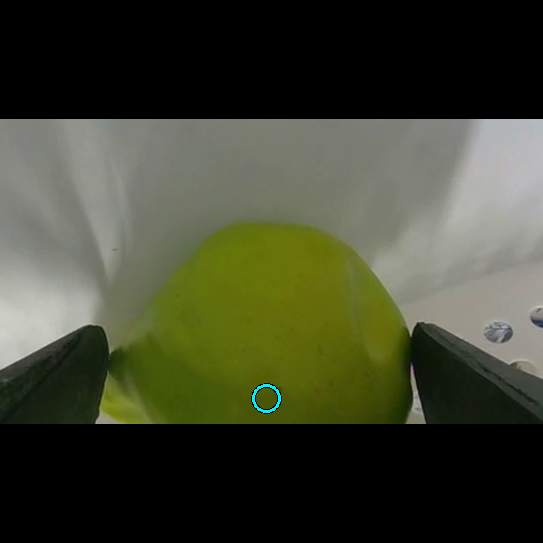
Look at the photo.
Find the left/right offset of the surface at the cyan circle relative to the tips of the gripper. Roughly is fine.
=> 2 mm to the right or so.
